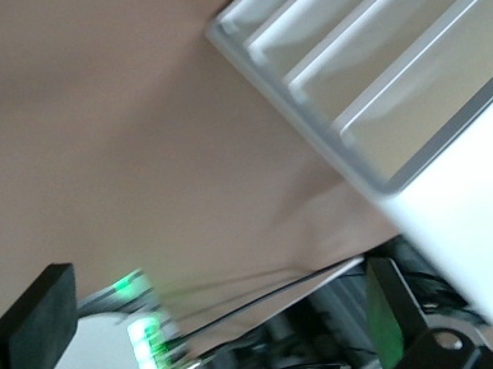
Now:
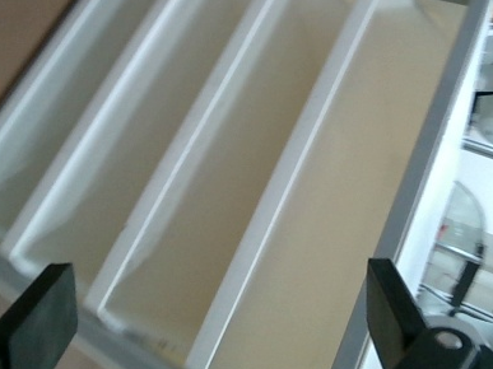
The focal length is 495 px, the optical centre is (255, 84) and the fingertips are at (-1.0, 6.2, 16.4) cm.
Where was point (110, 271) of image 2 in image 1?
[305, 63]
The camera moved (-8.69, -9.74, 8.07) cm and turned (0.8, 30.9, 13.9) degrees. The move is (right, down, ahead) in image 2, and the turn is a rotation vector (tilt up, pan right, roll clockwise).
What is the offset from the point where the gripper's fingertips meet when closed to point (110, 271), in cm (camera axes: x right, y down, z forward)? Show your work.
Same point in image 1: (305, 63)
Lens distortion: small
With the camera's turn undone = (305, 63) rotated by (-0.8, -30.9, -13.9) degrees = (19, 91)
Parallax in y = 91 − 271 = -180 px
Pixels from centre = 91 − 84 = 7 px
Depth = (focal length × move down − pixels from centre × move ahead) ÷ parallax = (495 × (-9.74) − 7 × 8.07) ÷ (-180) = (-4821.3 − 56.49) ÷ (-180) = -4877.79 ÷ (-180) = 27.1 cm
Right of the camera = (x − centre x) × depth ÷ focal length = (110 − 255) × 27.1 ÷ 495 = -7.9 cm
Down from the camera = (y − centre y) × depth ÷ focal length = (271 − 84) × 27.1 ÷ 495 = 10.2 cm
Offset = (right, down, depth) − fingertips = (-7.9, 10.2, 27.1) − (-1.0, 6.2, 16.4) = (-6.9, 4.0, 10.7) cm
Would the fingertips close on that exact spot? no
